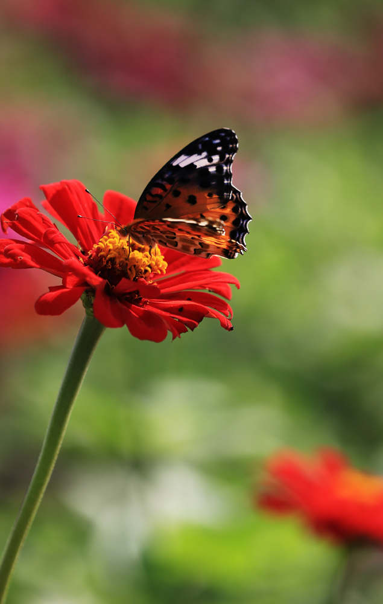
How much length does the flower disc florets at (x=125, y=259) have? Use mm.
21 millimeters
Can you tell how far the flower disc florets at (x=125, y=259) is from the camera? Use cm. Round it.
23 centimeters
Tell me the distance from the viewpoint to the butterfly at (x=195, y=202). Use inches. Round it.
9 inches
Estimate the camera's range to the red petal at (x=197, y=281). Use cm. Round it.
23 centimeters
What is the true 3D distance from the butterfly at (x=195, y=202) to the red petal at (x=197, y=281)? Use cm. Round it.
2 centimeters
